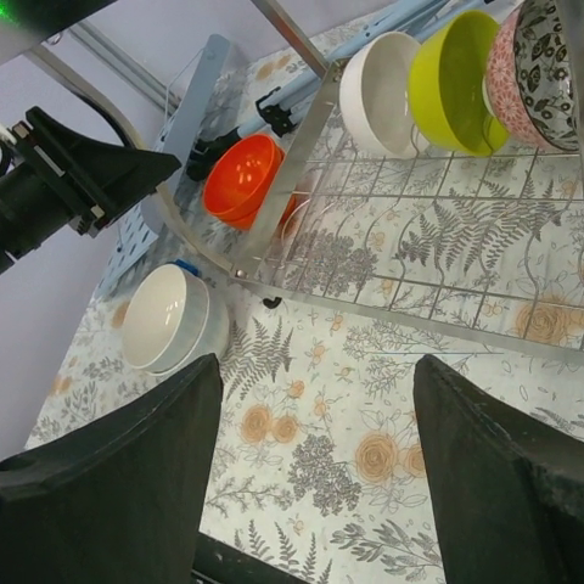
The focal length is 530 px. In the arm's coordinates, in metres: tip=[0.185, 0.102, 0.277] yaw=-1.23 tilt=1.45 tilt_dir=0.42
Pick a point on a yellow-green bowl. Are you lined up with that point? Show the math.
Yellow-green bowl: pixel (459, 127)
Spot straight below the gripper: (572, 505)
Gap right in the picture ≈ 0.004 m
Gap up in the picture ≈ 0.264 m
Picture right, in the arm's axes = (cos(yaw), sin(yaw)) = (cos(-1.23), sin(-1.23)) = (0.334, -0.942)
Picture up, in the arm's axes = (-sin(yaw), cos(yaw)) = (0.942, 0.334)
Move = gap right · picture right + gap up · picture up = 0.004 · (0.334, -0.942) + 0.264 · (0.942, 0.334) = (0.250, 0.084) m
Target = tip + move = (0.185, 0.102) + (0.250, 0.084) = (0.435, 0.186) m
Length of the move = √(0.250² + 0.084²) = 0.264 m
Lined up (within 0.02 m)? 0.264 ≥ 0.02, so no
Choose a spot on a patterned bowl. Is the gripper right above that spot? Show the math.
Patterned bowl: pixel (540, 51)
Spot straight below the gripper: (572, 505)
Gap right in the picture ≈ 0.076 m (measured parallel to the ground, though from here the point appears left of the landing spot)
Gap up in the picture ≈ 0.246 m
Picture right, in the arm's axes = (cos(yaw), sin(yaw)) = (cos(-1.23), sin(-1.23)) = (0.334, -0.942)
Picture up, in the arm's axes = (-sin(yaw), cos(yaw)) = (0.942, 0.334)
Move = gap right · picture right + gap up · picture up = 0.076 · (0.334, -0.942) + 0.246 · (0.942, 0.334) = (0.257, 0.011) m
Target = tip + move = (0.185, 0.102) + (0.257, 0.011) = (0.442, 0.113) m
Length of the move = √(0.257² + 0.011²) = 0.257 m
Lined up (within 0.02 m)? 0.257 ≥ 0.02, so no
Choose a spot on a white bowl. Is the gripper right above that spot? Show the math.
White bowl: pixel (372, 85)
Spot straight below the gripper: (572, 505)
Gap right in the picture ≈ -0.058 m
Gap up in the picture ≈ 0.346 m
Picture right, in the arm's axes = (cos(yaw), sin(yaw)) = (cos(-1.23), sin(-1.23)) = (0.334, -0.942)
Picture up, in the arm's axes = (-sin(yaw), cos(yaw)) = (0.942, 0.334)
Move = gap right · picture right + gap up · picture up = -0.058 · (0.334, -0.942) + 0.346 · (0.942, 0.334) = (0.307, 0.170) m
Target = tip + move = (0.185, 0.102) + (0.307, 0.170) = (0.492, 0.272) m
Length of the move = √(0.307² + 0.170²) = 0.351 m
Lined up (within 0.02 m)? 0.351 ≥ 0.02, so no
